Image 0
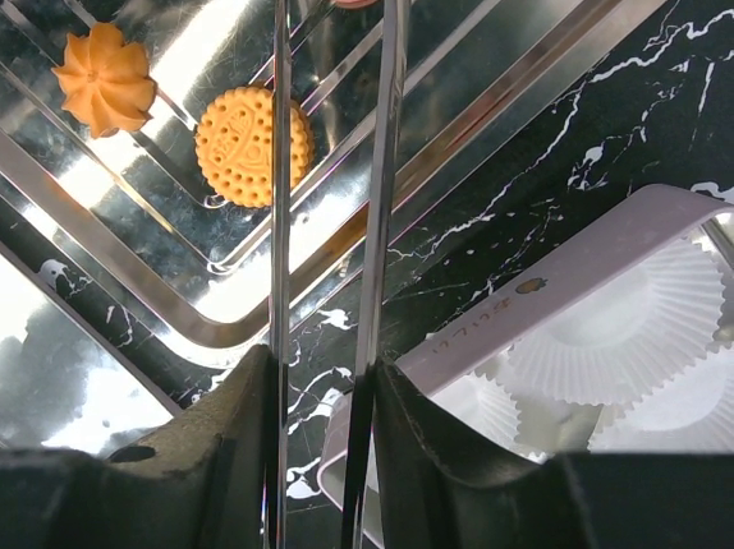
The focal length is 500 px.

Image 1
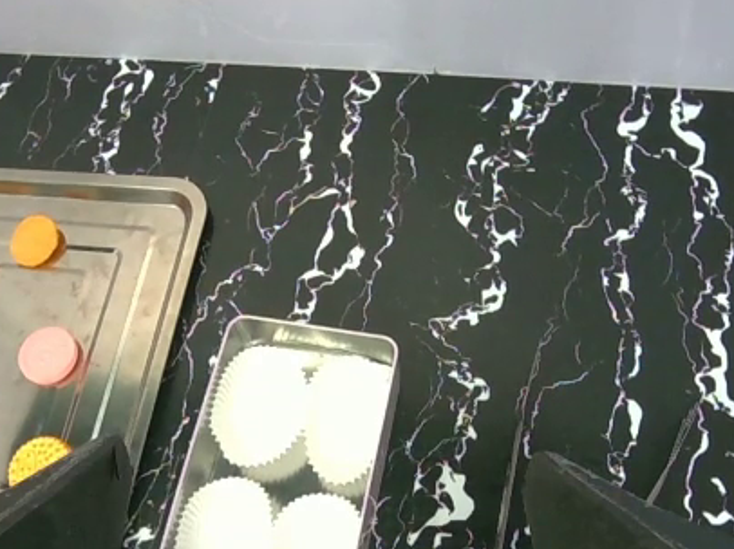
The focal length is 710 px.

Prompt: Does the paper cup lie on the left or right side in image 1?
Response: left

